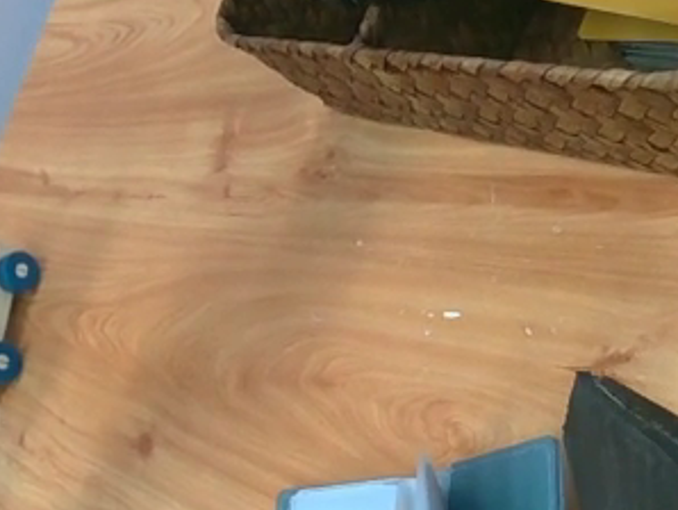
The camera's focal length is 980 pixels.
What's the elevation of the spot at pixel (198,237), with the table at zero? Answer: Roughly 0.0 centimeters
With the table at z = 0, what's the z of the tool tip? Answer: Roughly 19.7 centimeters
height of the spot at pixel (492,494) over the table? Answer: Roughly 2.5 centimeters
